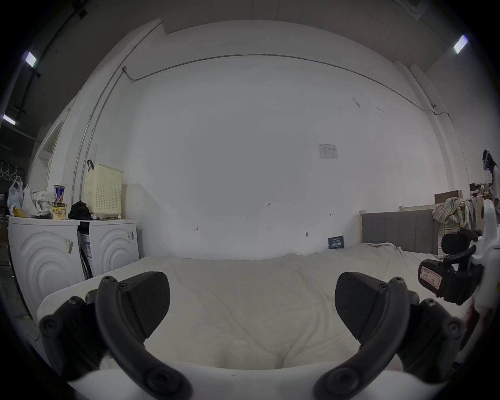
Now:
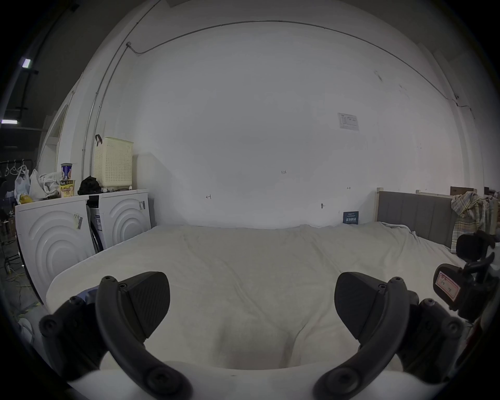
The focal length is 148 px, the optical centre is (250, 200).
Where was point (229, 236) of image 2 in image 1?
[217, 268]
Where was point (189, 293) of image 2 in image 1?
[181, 322]
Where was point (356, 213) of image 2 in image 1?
[341, 238]
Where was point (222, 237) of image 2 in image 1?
[210, 270]
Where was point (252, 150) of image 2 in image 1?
[238, 184]
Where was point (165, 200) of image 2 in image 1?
[153, 231]
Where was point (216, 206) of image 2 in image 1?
[204, 239]
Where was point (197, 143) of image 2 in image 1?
[184, 177]
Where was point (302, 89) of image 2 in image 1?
[284, 124]
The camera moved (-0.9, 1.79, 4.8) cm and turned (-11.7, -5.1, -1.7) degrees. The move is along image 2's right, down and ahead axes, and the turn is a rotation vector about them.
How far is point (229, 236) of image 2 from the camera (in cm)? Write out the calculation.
Same point in image 1: (217, 268)
Lens distortion: too large to triangulate
Depth ≈ 96.1 cm
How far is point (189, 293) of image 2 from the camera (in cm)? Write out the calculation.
Same point in image 1: (181, 322)
Lens distortion: too large to triangulate
Depth ≈ 39.4 cm
